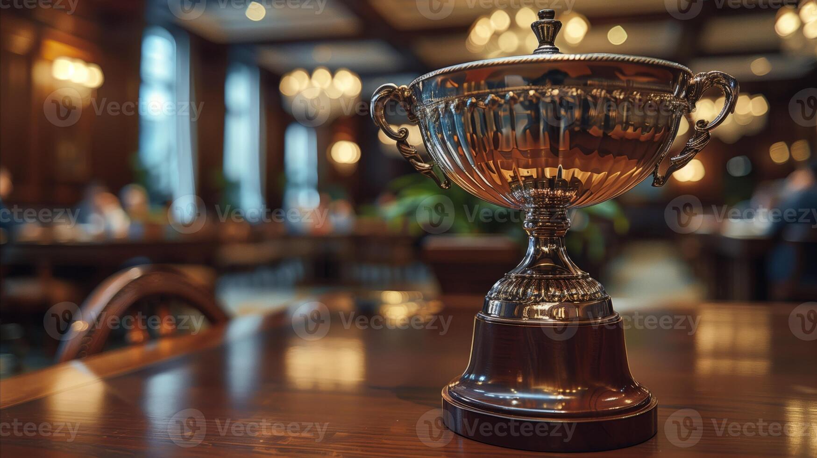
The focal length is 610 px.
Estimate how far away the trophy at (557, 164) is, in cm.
47.9
